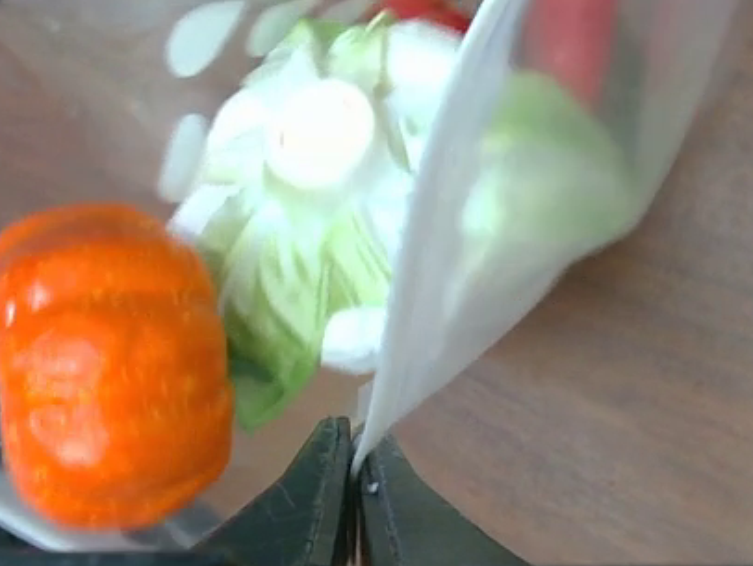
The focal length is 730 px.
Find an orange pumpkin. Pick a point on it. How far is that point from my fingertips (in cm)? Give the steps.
Where the fingertips would meet: at (351, 429), depth ≈ 14.9 cm
Orange pumpkin: at (104, 359), depth ≈ 14.9 cm
Ahead = object depth - fingertip depth = 14.9 - 14.9 = 0.0 cm
Right of the fingertips ≈ -5.0 cm
Down from the fingertips ≈ -1.4 cm
Distance = sqrt(ahead^2 + right^2 + down^2) = sqrt(0.0^2 + (-5.0)^2 + (-1.4)^2) = 5.2 cm
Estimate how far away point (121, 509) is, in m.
0.157
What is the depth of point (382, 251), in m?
0.187
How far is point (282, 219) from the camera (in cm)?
19.3
